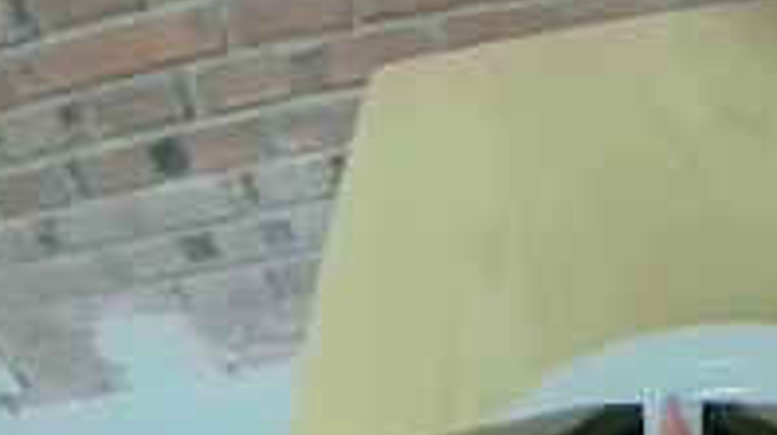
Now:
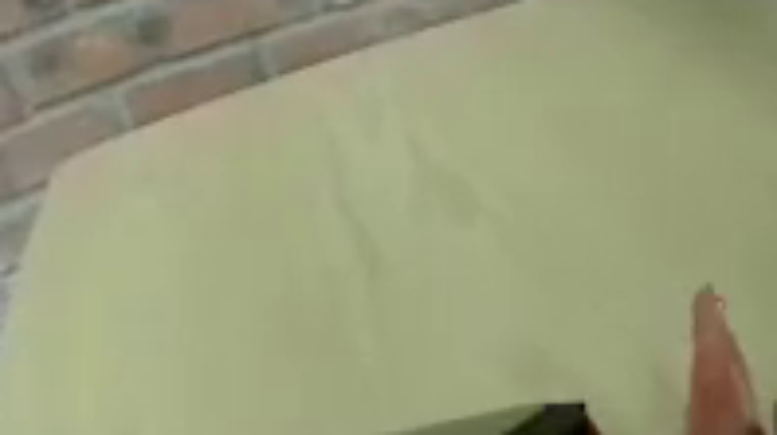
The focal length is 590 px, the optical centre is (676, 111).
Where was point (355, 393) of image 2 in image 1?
[691, 233]
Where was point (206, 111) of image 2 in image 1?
[510, 45]
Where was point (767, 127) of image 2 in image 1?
out of view
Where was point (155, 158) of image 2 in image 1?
[473, 72]
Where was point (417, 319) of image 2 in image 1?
[734, 193]
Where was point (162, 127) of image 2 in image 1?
[472, 52]
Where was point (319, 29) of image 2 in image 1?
out of view
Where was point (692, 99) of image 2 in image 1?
out of view
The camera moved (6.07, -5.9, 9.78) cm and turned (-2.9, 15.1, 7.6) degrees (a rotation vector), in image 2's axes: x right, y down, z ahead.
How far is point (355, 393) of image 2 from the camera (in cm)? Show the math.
Same point in image 1: (691, 233)
Lens distortion: too large to triangulate
Estimated depth ≈ 20.2 cm
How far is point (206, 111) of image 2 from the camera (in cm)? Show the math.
Same point in image 1: (510, 45)
Lens distortion: too large to triangulate
Estimated depth ≈ 38.8 cm
